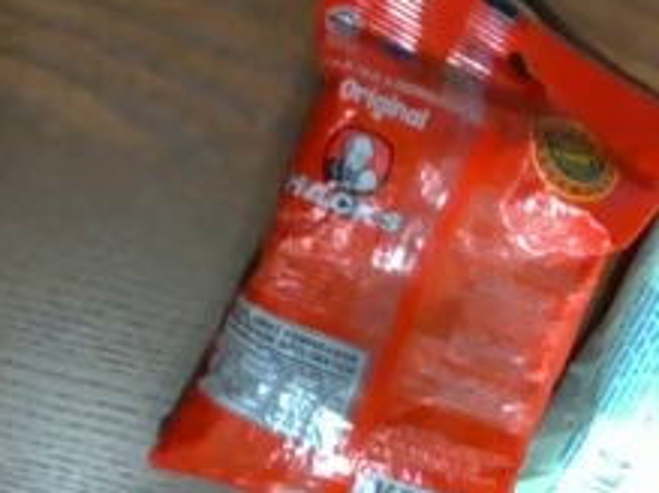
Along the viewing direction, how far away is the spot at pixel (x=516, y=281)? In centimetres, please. 26.8 centimetres
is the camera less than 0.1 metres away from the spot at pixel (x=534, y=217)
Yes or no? no
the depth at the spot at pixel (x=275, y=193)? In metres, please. 0.292 metres
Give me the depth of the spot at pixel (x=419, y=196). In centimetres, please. 26.1 centimetres
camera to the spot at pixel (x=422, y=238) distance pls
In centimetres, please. 26.4 centimetres
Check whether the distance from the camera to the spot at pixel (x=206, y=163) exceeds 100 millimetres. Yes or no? yes
